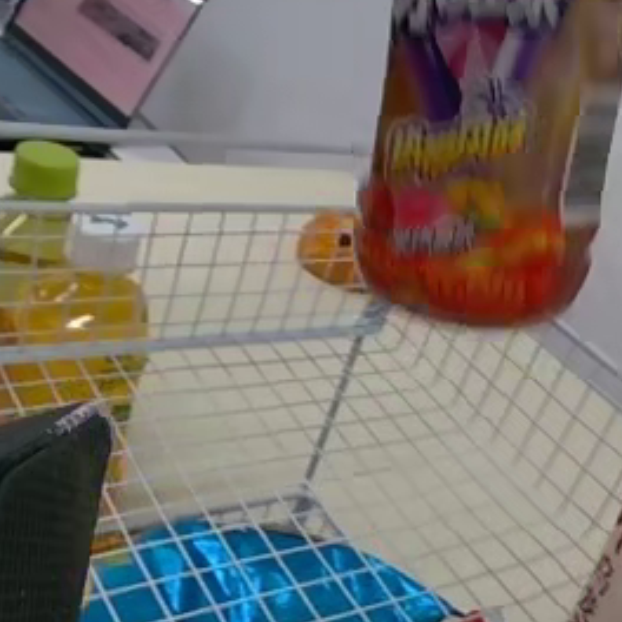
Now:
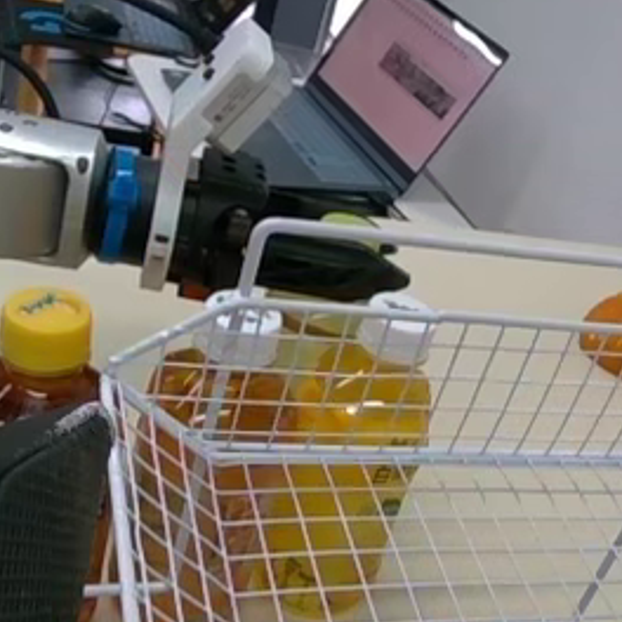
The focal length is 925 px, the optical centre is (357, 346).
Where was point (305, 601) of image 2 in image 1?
hidden
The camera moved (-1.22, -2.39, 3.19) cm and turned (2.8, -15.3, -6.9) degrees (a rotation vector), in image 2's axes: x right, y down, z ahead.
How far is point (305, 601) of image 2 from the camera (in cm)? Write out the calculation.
In image 1: hidden, so can't triangulate
Depth ≈ 42.1 cm
